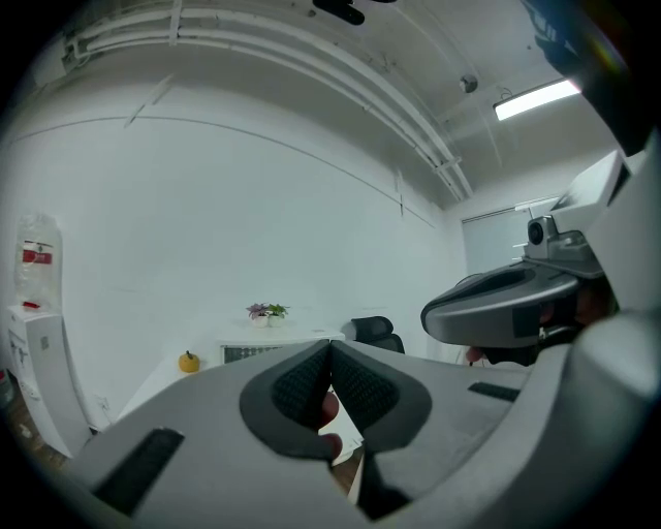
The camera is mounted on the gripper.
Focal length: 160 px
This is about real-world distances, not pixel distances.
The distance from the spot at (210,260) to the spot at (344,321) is 35.0 inches.
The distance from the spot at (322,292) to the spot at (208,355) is 28.9 inches.
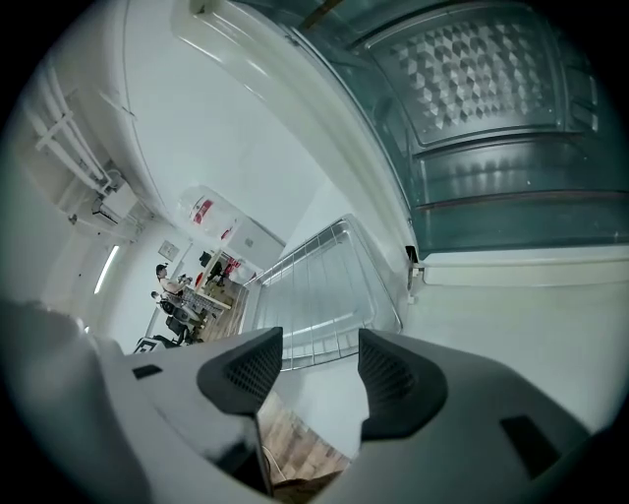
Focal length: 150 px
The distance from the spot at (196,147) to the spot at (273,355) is 42.7 inches.
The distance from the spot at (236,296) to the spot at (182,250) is 111.2 inches.
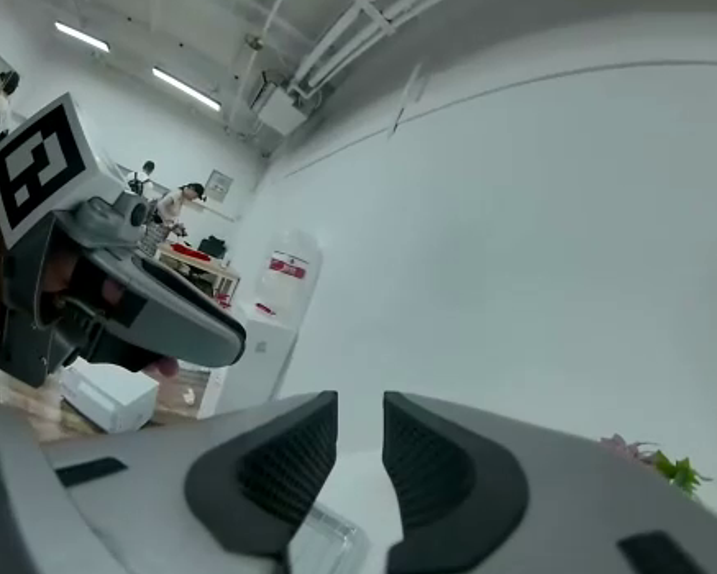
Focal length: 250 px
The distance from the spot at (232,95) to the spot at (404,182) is 167.4 inches.
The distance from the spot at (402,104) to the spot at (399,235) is 42.3 inches.
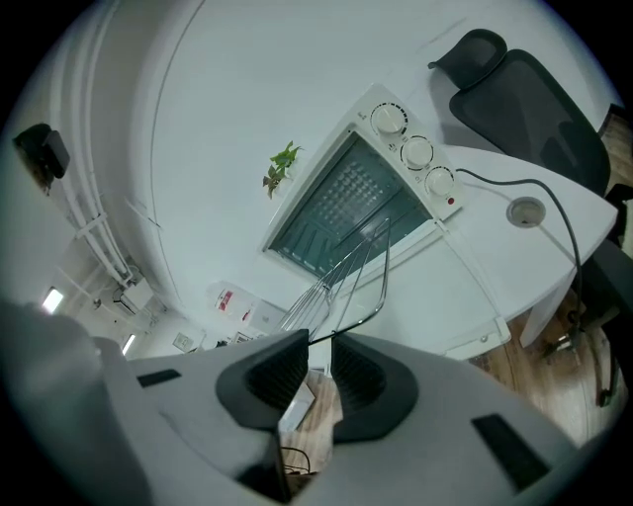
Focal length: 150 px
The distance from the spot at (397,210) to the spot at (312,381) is 65.3 inches.
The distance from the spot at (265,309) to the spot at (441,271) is 57.4 inches.
